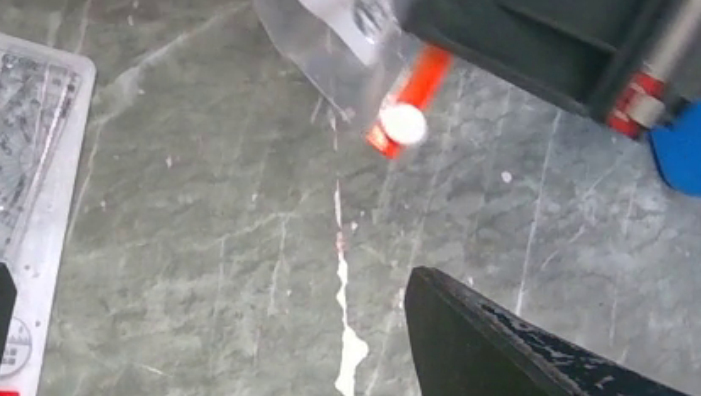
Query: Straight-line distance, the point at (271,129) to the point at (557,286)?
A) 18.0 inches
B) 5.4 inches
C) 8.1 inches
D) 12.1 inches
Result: C) 8.1 inches
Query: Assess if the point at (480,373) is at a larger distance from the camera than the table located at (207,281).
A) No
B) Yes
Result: A) No
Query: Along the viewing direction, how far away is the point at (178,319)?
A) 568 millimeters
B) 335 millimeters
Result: B) 335 millimeters
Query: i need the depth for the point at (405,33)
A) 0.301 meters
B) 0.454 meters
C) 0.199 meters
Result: A) 0.301 meters
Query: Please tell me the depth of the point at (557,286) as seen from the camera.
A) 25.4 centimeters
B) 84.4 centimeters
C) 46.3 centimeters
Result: C) 46.3 centimeters
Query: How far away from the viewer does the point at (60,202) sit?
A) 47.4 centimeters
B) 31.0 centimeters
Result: B) 31.0 centimeters
